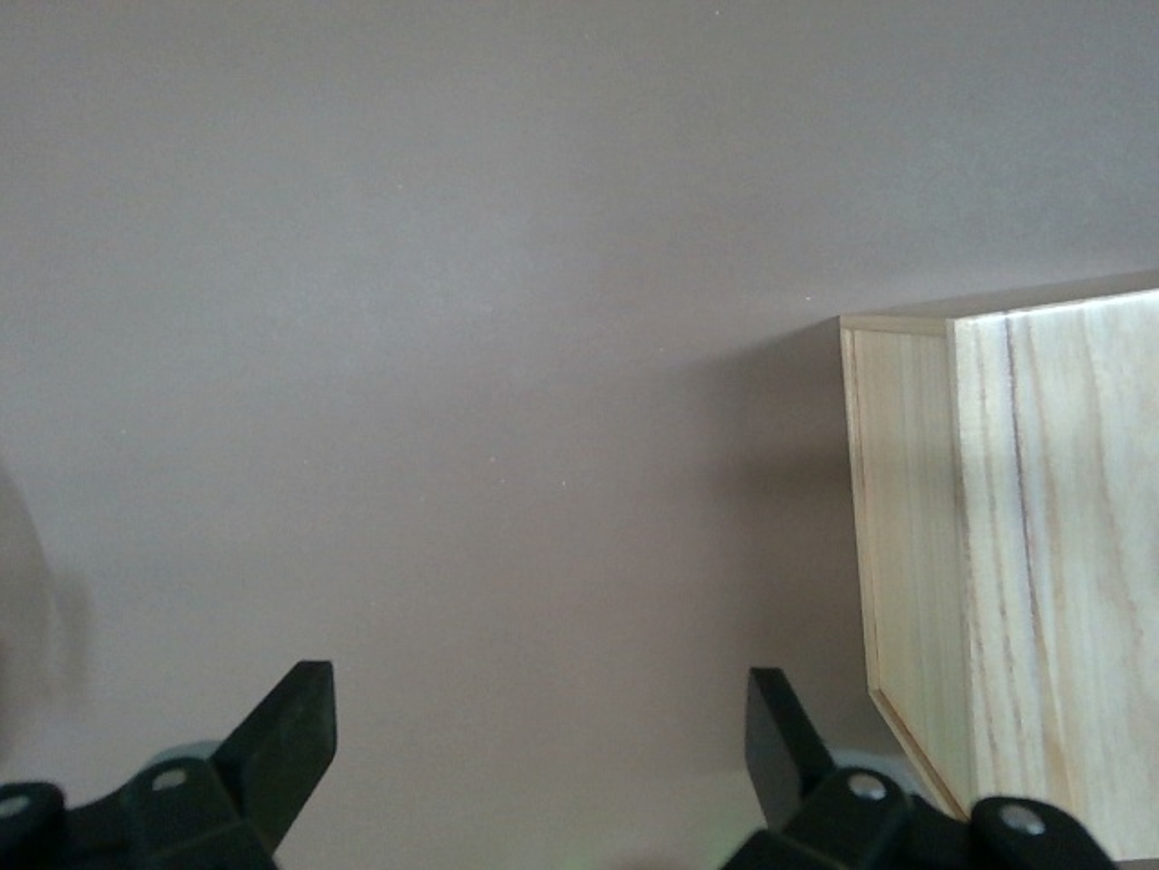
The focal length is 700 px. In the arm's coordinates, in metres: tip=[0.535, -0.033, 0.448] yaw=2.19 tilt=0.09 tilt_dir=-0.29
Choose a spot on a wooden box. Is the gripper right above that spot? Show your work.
Wooden box: pixel (1004, 412)
Where the gripper would land: (609, 440)
Gap right in the image ≈ 0.224 m
Gap up in the image ≈ 0.043 m
Image right, in the arm's axes = (cos(yaw), sin(yaw)) = (cos(2.19), sin(2.19)) = (-0.580, 0.814)
Image up, in the arm's axes = (-sin(yaw), cos(yaw)) = (-0.814, -0.580)
Move = gap right × image right + gap up × image up = 0.224 × (-0.580, 0.814) + 0.043 × (-0.814, -0.580) = (-0.165, 0.157) m
Target = tip + move = (0.535, -0.033) + (-0.165, 0.157) = (0.370, 0.124) m
Distance to move = √((-0.165)² + 0.157²) = 0.228 m
Lined up (within 0.02 m)? 0.228 ≥ 0.02, so no
